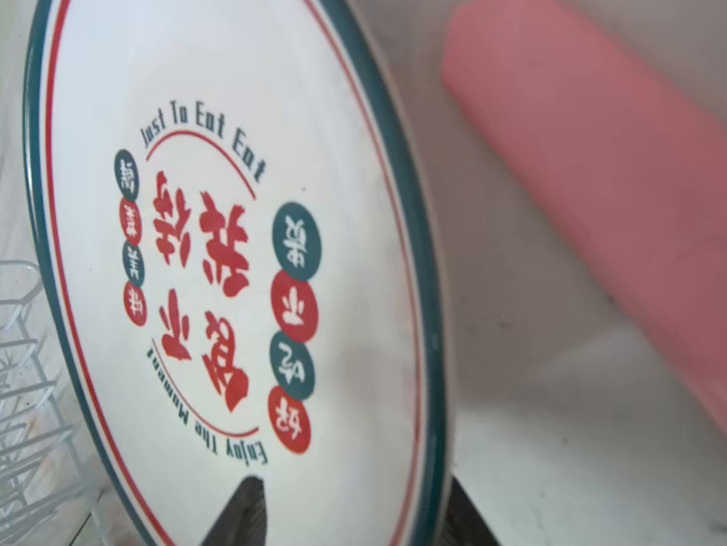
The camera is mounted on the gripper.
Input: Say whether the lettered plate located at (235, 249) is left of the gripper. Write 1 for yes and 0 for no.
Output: 1
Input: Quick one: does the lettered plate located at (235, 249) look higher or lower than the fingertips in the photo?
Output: Higher.
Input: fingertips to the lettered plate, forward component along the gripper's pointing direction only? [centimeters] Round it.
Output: Roughly 6 centimetres.
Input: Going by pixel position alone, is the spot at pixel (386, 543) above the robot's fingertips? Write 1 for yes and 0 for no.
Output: 0.
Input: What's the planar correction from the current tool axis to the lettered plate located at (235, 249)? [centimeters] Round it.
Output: Left by 3 centimetres, up by 3 centimetres.
